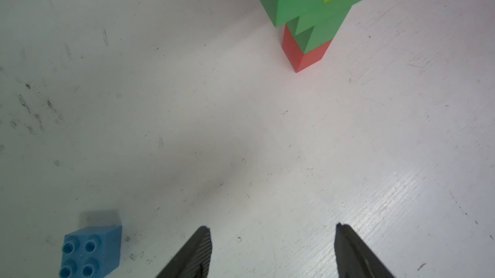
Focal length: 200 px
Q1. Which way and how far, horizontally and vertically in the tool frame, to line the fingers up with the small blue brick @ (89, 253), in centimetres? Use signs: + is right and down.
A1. -14.2, 6.4

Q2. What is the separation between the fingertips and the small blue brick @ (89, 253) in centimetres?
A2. 15.9

